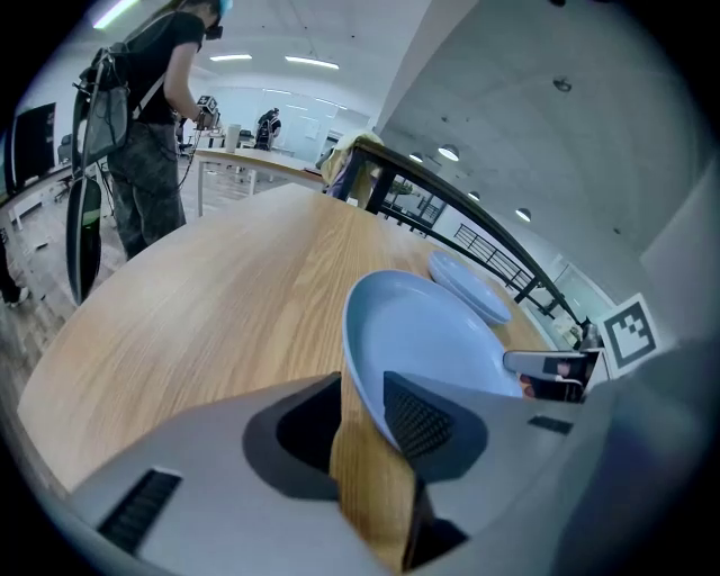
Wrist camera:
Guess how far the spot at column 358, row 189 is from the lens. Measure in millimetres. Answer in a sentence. Along the camera's viewing axis, the spot at column 358, row 189 is 769 mm out.
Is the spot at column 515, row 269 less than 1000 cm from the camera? yes
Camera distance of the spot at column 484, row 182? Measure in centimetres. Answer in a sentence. Measured from the camera, the spot at column 484, row 182 is 447.5 cm away.
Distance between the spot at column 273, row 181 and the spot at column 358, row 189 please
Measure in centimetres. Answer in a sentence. Measured in 3D, the distance from the spot at column 273, row 181 to the spot at column 358, row 189 is 336.1 cm.
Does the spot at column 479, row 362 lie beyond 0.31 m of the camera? no
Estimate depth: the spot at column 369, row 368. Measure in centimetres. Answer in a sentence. From where the picture was taken, the spot at column 369, row 368 is about 14.1 cm away.
